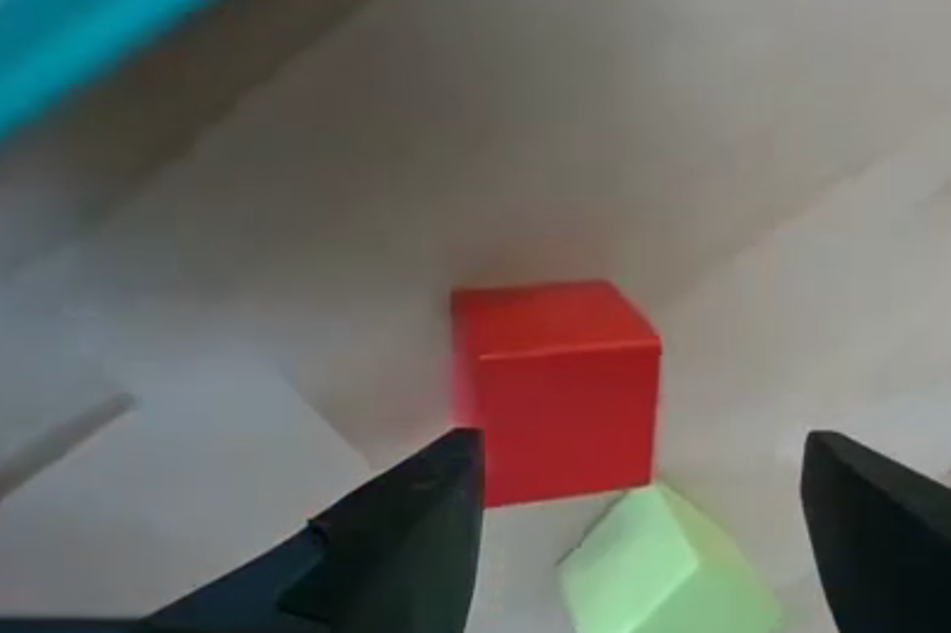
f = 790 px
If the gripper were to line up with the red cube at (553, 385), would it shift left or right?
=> Left, that's it.
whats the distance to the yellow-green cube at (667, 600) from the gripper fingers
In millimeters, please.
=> 47 millimeters.
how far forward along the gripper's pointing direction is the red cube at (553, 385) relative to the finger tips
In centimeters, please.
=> Around 1.7 centimeters forward.
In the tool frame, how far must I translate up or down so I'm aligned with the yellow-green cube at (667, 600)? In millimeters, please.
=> It's 41 millimeters down.
